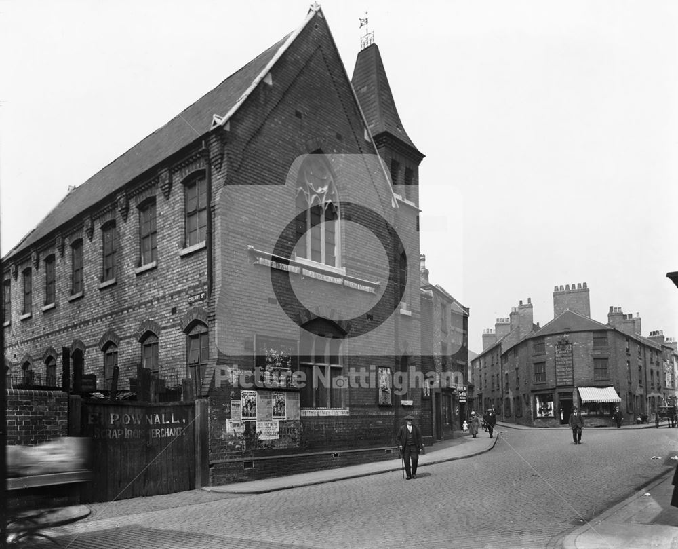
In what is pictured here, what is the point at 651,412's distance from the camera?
66.4 metres

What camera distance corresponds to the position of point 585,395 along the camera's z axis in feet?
187

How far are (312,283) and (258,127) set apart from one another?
4.49 metres

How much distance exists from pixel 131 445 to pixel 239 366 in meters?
3.32

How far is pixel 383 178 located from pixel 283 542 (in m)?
15.7

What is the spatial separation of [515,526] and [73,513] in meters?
7.35

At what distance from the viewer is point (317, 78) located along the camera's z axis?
2080cm

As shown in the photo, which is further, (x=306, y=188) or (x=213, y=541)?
(x=306, y=188)

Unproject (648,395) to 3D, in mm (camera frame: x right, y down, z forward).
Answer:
(29102, 11348, 65188)

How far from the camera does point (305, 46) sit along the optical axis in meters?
20.4

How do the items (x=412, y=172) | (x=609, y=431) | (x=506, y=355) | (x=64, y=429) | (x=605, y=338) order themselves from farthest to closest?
(x=506, y=355)
(x=605, y=338)
(x=609, y=431)
(x=412, y=172)
(x=64, y=429)

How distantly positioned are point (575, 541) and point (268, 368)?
1006 centimetres

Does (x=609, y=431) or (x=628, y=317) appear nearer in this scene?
(x=609, y=431)

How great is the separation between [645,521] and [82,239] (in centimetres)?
1906

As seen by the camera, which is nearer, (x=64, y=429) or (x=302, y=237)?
(x=64, y=429)

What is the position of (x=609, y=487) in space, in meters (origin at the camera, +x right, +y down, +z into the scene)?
(5.75, 4.53, 14.75)

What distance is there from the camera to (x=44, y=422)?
42.4 feet

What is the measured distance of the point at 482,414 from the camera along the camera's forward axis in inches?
3022

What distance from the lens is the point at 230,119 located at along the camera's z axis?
691 inches

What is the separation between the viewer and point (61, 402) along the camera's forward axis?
43.6ft

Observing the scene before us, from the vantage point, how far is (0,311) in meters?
6.16

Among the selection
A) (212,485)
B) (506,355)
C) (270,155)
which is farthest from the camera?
(506,355)

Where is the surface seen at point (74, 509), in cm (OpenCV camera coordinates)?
(-472, 418, 1237)
